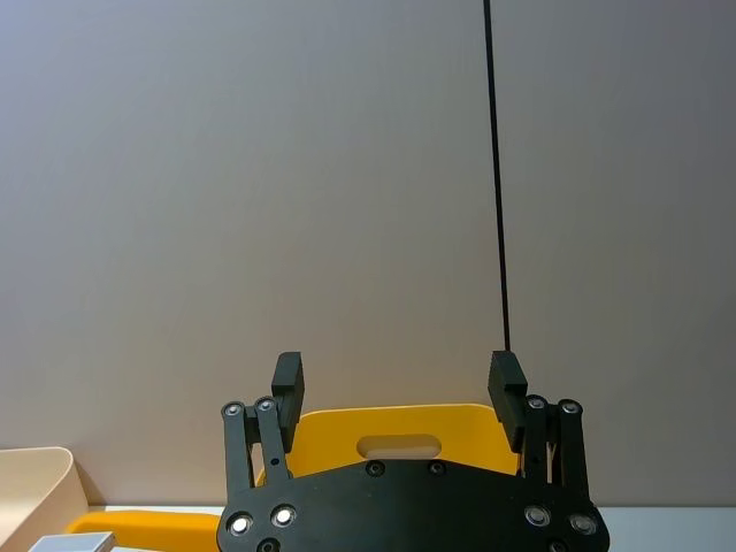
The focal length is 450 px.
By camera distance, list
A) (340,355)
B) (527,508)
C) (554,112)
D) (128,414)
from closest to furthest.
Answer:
(527,508), (554,112), (340,355), (128,414)

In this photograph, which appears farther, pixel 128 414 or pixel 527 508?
pixel 128 414

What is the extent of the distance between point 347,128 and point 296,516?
27.6 cm

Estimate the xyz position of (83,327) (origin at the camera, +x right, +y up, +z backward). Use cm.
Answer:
(-27.7, -5.0, -43.3)

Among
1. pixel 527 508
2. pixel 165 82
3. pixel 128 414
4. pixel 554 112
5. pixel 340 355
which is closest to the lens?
pixel 527 508

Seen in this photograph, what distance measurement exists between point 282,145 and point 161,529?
1.113 ft

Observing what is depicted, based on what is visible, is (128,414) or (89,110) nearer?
(89,110)

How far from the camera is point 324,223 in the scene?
14.10 inches

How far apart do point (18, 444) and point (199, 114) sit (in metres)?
0.45

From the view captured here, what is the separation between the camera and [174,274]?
1.300 feet

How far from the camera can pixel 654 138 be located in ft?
0.99

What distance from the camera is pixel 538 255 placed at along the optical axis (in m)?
0.34

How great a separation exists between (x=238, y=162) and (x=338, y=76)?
3.99 inches

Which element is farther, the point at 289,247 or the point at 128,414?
the point at 128,414

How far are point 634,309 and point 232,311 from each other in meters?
0.33

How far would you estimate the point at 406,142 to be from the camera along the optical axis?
1.071ft

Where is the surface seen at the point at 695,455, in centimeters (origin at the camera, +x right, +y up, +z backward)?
(28.0, -15.5, -38.5)

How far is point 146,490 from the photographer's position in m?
0.50

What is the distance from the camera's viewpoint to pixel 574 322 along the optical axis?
0.36 m

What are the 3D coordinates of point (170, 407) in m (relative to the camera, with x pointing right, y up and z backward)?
(-0.201, -0.133, -0.454)

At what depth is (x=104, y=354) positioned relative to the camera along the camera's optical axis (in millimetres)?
442

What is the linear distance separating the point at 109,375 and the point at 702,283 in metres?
0.53

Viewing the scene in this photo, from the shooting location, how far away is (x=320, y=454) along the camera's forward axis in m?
0.43
